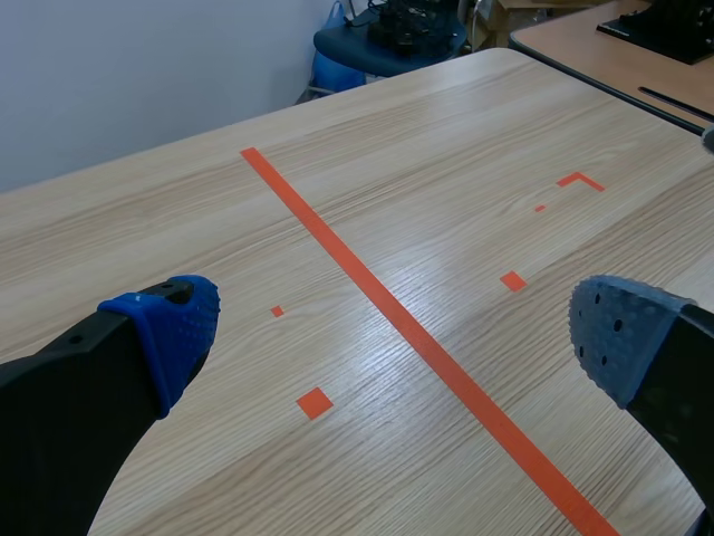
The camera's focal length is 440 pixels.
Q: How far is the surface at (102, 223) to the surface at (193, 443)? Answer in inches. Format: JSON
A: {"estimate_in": 10.2}
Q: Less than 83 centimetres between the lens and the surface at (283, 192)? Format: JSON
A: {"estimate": true}
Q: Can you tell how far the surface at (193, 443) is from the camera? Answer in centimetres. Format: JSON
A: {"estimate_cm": 29.7}
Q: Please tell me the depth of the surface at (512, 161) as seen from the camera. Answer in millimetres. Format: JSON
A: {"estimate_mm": 535}
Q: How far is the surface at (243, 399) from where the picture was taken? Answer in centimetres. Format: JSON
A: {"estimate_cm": 31.9}
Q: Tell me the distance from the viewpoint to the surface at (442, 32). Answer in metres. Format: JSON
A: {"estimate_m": 1.432}
